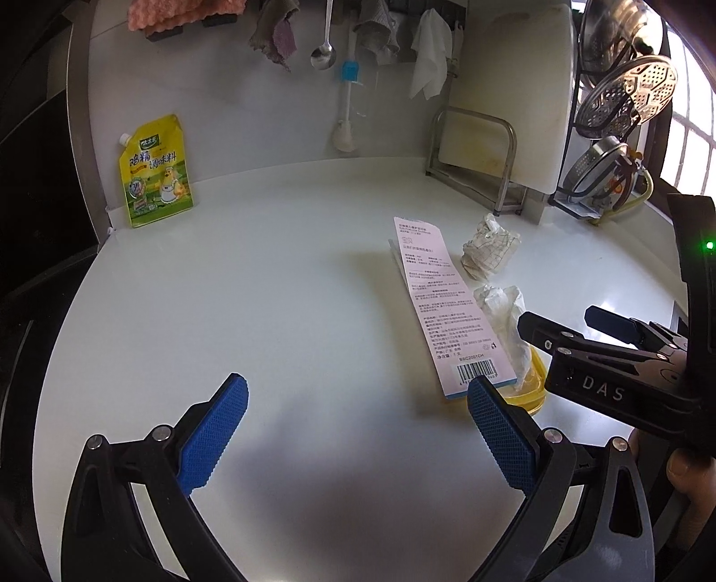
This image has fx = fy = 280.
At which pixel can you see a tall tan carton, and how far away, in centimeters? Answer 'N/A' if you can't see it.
N/A
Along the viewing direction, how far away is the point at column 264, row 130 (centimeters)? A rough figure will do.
39 cm
